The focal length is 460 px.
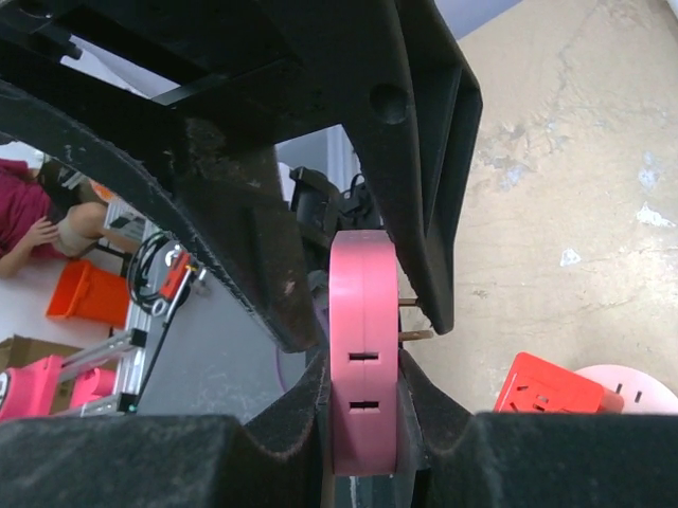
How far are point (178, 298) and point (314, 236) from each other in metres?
0.40

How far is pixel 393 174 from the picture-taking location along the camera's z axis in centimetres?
10.9

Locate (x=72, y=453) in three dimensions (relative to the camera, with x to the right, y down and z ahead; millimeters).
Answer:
(-19, 14, 34)

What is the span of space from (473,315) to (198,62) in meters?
0.37

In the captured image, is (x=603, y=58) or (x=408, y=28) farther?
(x=603, y=58)

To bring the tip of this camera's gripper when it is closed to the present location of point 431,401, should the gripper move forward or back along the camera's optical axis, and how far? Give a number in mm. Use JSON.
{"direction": "back", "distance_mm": 64}

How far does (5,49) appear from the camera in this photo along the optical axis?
0.341ft

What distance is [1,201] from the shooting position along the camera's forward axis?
7.289 feet

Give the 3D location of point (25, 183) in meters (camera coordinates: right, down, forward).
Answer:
(-1.496, -0.337, 2.307)

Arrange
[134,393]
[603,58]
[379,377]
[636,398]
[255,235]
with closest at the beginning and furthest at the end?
[379,377] < [255,235] < [636,398] < [603,58] < [134,393]

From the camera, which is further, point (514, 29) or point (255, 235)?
point (514, 29)

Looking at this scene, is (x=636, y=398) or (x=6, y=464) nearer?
(x=6, y=464)

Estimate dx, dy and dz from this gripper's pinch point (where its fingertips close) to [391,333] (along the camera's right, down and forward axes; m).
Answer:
(0.003, -0.009, -0.039)

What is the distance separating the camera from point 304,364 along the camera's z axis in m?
0.54

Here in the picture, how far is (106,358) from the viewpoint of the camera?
847 millimetres

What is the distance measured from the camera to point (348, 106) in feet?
0.32

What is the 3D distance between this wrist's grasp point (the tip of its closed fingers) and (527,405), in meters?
0.19

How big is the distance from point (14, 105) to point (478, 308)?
392mm

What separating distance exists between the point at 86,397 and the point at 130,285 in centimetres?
21.8

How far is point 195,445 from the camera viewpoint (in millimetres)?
34

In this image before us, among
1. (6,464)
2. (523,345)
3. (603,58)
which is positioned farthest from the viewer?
(603,58)

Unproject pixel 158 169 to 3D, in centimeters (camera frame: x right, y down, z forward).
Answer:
(-4.9, -2.3, 12.9)

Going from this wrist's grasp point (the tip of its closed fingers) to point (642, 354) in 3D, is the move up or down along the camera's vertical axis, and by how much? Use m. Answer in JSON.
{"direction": "down", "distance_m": 0.047}

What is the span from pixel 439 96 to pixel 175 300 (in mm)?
695

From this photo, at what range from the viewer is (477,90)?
14.6 cm

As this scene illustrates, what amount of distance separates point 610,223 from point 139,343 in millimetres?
736

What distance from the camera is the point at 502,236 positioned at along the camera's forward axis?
0.44 m
